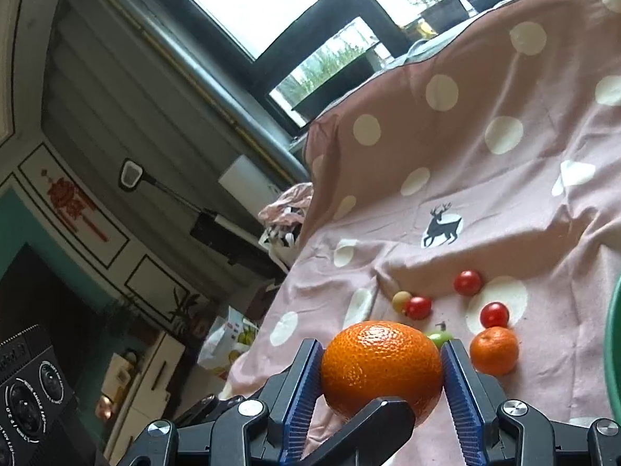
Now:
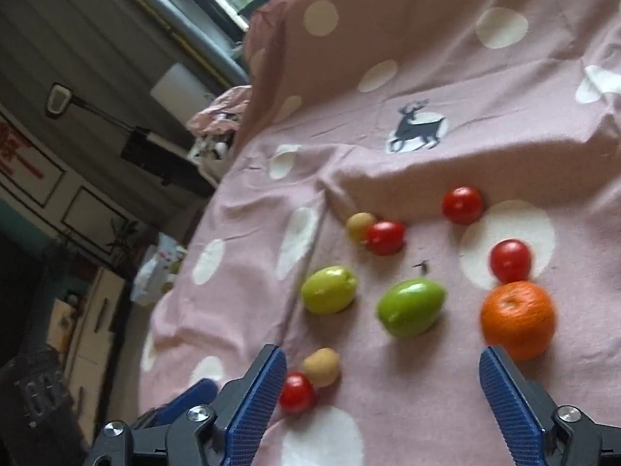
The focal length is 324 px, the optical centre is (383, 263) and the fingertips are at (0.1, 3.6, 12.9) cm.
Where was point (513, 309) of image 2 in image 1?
[486, 342]
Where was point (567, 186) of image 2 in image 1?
[536, 262]
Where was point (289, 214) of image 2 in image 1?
[351, 294]
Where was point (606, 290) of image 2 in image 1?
[557, 329]
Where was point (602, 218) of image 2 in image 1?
[556, 281]
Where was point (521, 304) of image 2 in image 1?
[491, 338]
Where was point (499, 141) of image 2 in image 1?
[491, 235]
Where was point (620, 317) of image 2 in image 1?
[564, 344]
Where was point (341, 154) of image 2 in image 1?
[388, 249]
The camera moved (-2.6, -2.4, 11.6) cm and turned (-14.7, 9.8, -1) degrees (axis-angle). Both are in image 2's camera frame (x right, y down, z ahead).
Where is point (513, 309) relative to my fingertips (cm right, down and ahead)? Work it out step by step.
Match in image 1: (486, 342)
Lens distortion: small
Corrected for the turn = (486, 342) rotated by (14.7, -9.8, 1) degrees = (425, 257)
Shift in x = 425 − 513 = -88 px
Pixels from centre = 425 − 383 = 42 px
Depth = (focal length × move right − pixels from centre × move ahead) ÷ shift = (324 × (-2.6) − 42 × 11.6) ÷ (-88) = (-842.4 − 487.2) ÷ (-88) = -1329.6 ÷ (-88) = 15.1 cm
Right of the camera ≈ 6.5 cm
Down from the camera ≈ 2.3 cm
From the fingertips = (right, down, depth) − fingertips = (6.5, 2.3, 15.1) − (0.1, 3.6, 12.9) = (6.4, -1.3, 2.2) cm
Would the fingertips close on that exact spot? no
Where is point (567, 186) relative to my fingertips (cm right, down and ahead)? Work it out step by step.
Match in image 1: (536, 262)
Lens distortion: too large to triangulate
Depth ≈ 19.4 cm
Right of the camera ≈ 12.8 cm
Down from the camera ≈ -5.3 cm
From the fingertips = (right, down, depth) − fingertips = (12.8, -5.3, 19.4) − (0.1, 3.6, 12.9) = (12.7, -8.9, 6.5) cm
Would the fingertips close on that exact spot? no
